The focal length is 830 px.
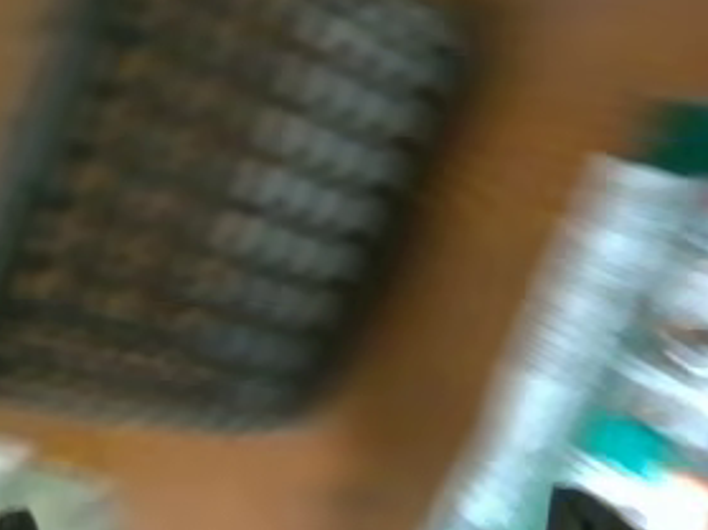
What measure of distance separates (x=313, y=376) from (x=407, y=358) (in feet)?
0.28

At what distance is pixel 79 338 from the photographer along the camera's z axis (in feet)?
1.66

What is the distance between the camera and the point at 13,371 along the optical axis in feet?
1.60

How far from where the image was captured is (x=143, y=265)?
511mm

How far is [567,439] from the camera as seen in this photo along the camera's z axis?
1.310ft

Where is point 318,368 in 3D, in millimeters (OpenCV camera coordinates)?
(-27, 76, 607)

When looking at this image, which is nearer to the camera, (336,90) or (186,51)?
(186,51)

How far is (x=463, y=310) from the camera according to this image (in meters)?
0.52

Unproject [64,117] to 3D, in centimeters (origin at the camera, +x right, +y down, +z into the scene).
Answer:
(-16.5, -8.4, 45.5)

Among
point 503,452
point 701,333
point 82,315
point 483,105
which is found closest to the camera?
point 701,333

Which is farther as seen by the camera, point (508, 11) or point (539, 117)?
point (508, 11)

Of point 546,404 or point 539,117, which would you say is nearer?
point 546,404

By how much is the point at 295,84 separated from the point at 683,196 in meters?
0.24

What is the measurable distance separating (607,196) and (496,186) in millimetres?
104

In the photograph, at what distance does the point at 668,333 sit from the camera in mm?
374

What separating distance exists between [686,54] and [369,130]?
0.666ft

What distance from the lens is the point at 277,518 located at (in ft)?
2.06

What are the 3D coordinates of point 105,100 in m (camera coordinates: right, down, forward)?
(-0.146, -0.096, 0.470)

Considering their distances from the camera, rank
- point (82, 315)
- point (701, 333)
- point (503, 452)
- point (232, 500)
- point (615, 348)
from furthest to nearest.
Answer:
point (232, 500) → point (82, 315) → point (503, 452) → point (615, 348) → point (701, 333)

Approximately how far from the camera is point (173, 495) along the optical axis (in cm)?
81.0

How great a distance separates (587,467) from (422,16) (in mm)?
331

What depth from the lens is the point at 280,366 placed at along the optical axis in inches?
23.18

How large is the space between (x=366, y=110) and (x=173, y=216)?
0.15m
